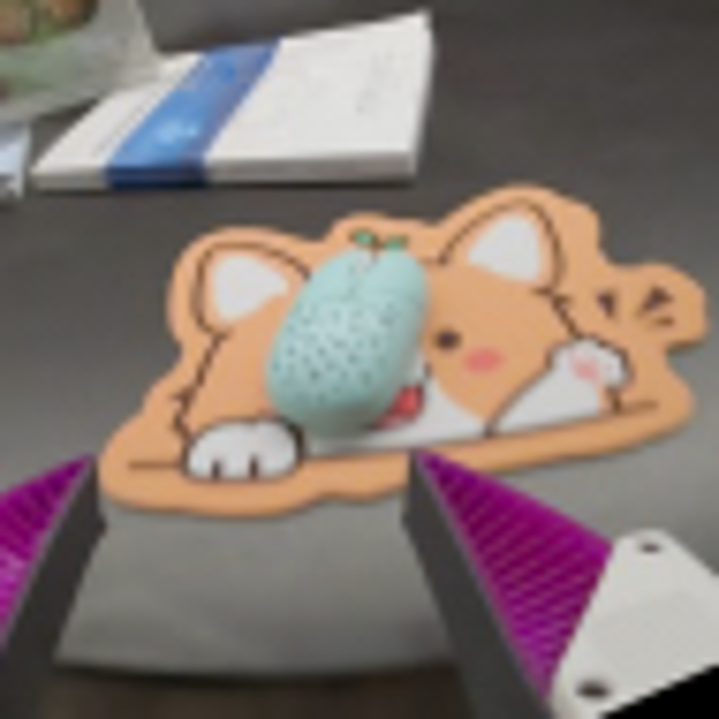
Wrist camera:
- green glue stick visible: false
- the spot at pixel (715, 155) camera distance: 38.7 centimetres
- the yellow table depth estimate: yellow table not found
- pale blue-green speckled mouse position in the image: (344, 336)
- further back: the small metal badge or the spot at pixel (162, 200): can't see any small metal badge
- the spot at pixel (192, 223) depth: 41.5 centimetres
